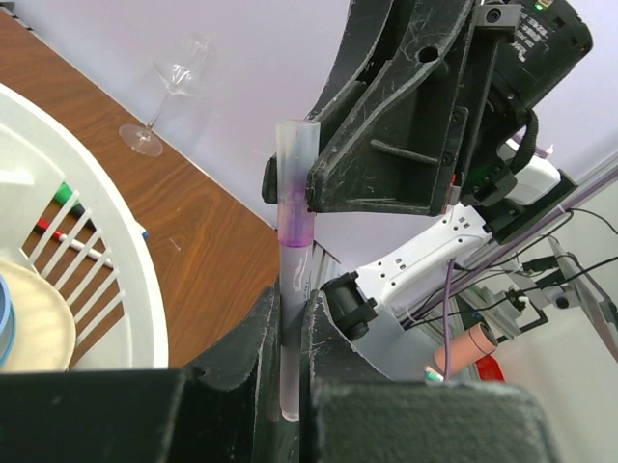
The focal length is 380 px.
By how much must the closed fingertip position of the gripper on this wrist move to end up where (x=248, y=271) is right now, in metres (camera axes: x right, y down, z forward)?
(-0.107, 0.039, 0.503)

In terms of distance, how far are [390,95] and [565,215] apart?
738 millimetres

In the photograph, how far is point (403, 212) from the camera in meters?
0.159

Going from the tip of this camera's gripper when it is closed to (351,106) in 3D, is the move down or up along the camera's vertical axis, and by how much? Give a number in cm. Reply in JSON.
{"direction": "up", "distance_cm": 7.4}

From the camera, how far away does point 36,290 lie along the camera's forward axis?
34.9 cm

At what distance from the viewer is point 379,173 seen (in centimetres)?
14.5

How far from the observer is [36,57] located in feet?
2.103

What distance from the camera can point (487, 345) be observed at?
817 mm

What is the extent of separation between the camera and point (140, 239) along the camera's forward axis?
0.316 metres

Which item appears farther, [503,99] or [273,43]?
[273,43]

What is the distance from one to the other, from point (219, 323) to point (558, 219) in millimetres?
657

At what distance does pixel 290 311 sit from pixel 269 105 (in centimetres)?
69.3

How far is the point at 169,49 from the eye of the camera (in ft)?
2.367

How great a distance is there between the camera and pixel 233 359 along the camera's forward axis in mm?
80

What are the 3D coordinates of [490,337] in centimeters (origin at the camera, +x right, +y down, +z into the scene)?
(39.5, 23.1, 84.3)

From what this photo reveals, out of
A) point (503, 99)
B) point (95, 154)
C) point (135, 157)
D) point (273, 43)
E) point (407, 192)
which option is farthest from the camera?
point (273, 43)

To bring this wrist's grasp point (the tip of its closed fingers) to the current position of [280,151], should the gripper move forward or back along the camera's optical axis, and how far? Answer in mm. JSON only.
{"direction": "back", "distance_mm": 35}

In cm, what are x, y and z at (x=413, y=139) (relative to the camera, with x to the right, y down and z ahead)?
(4.3, -4.2, 16.4)

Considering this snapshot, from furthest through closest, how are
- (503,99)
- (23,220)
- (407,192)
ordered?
(23,220), (503,99), (407,192)

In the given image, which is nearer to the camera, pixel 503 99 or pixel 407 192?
pixel 407 192

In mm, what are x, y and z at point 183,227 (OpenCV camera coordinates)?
(-214, -12, 613)

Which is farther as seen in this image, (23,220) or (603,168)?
(603,168)

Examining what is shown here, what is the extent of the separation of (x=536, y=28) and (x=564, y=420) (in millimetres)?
2662

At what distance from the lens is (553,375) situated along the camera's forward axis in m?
2.392

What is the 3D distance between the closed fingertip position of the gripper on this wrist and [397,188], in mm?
64

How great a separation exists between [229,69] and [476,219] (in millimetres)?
531

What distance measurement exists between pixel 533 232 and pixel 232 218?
0.597m
